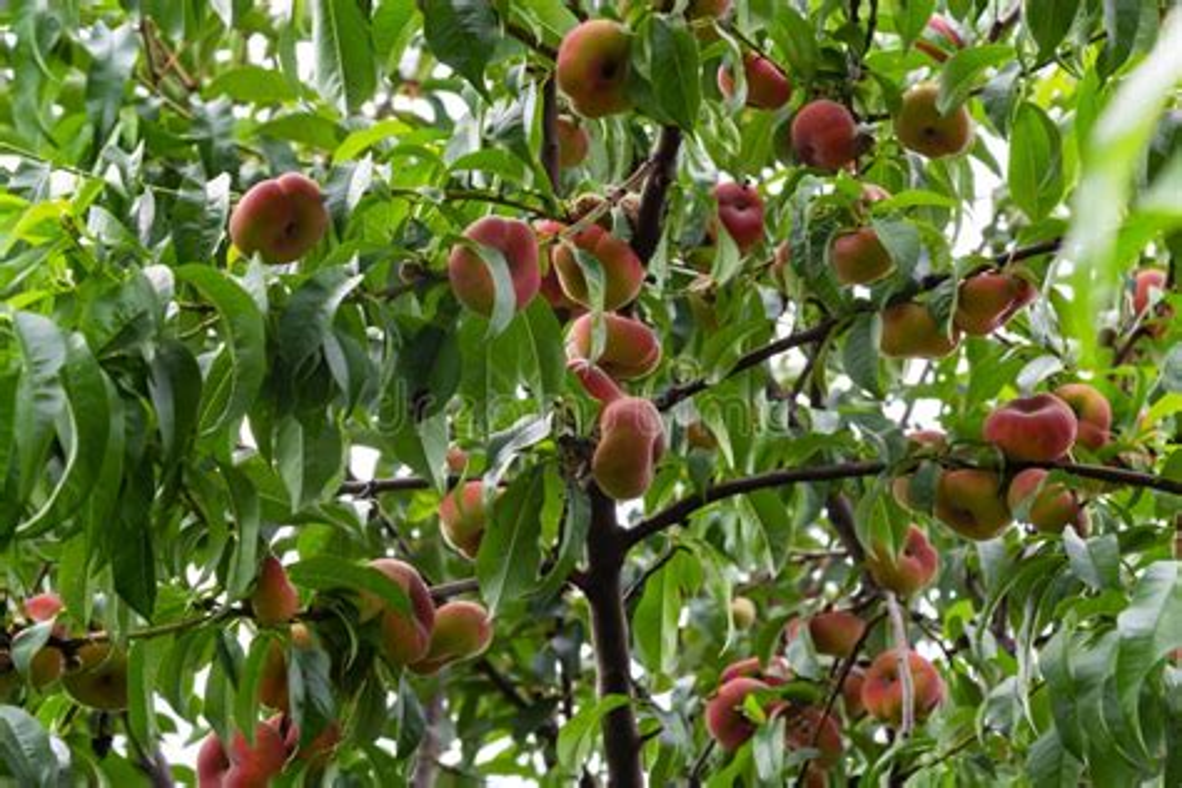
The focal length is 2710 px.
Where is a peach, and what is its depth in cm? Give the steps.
Location: (1033, 427)
Endpoints: (986, 430), (1078, 427)
Size in pixels = √((1078 − 986)² + (430 − 427)²) = 92 px
Real size ≈ 6.8 cm
Distance = focal length × real size / size in pixels = 2710 × 6.8 / 92 = 200.3 cm
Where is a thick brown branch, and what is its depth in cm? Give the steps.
Location: (749, 362)
Endpoints: (654, 402), (839, 320)
Size in pixels = √((839 − 654)² + (402 − 320)²) = 202 px
Real size ≈ 15.6 cm
Distance = focal length × real size / size in pixels = 2710 × 15.6 / 202 = 209.3 cm
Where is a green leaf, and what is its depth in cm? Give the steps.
Location: (235, 347)
Endpoints: (225, 275), (235, 422)
Size in pixels = √((235 − 225)² + (422 − 275)²) = 147 px
Real size ≈ 8.6 cm
Distance = focal length × real size / size in pixels = 2710 × 8.6 / 147 = 158.5 cm
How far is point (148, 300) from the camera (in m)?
1.550
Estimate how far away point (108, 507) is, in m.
1.563
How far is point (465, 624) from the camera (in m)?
2.001
